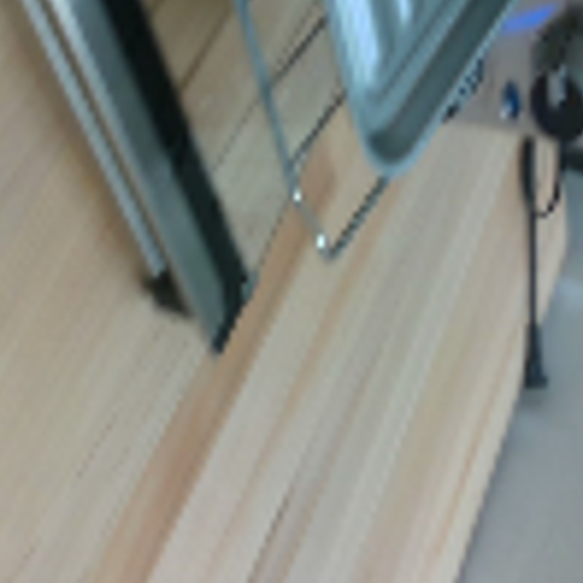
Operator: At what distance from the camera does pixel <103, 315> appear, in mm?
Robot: 295 mm
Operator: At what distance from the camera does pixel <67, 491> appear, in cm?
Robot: 29.4 cm
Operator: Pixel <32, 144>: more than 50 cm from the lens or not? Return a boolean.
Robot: false
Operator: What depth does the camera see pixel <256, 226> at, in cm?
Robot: 36.8 cm
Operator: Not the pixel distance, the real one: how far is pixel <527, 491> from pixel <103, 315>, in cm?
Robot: 58.2 cm
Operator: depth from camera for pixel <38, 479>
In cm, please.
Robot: 28.2 cm
